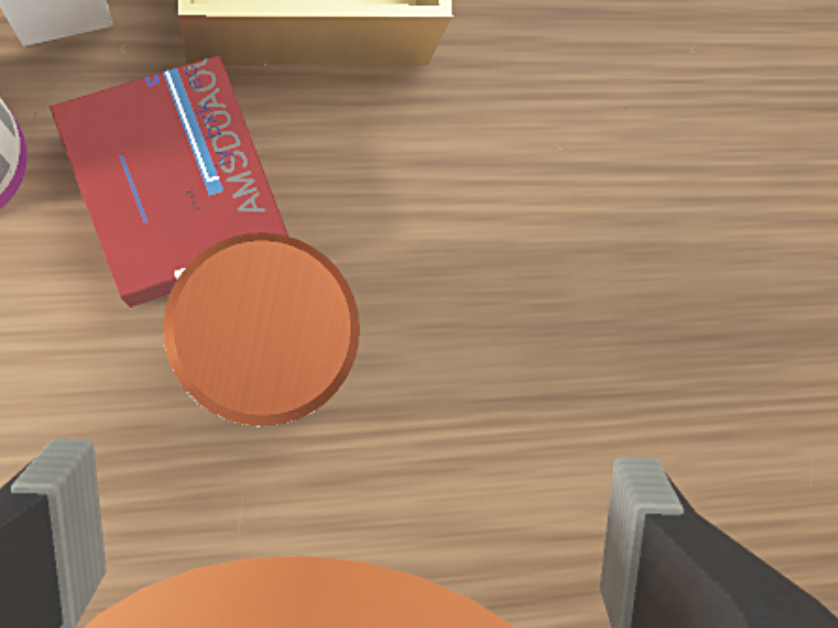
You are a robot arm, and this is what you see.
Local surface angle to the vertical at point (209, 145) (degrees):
90
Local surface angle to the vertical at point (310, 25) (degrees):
1
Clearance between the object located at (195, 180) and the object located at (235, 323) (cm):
0.4
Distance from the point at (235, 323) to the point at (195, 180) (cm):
10.6
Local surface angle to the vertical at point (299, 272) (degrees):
90
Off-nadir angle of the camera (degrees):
13
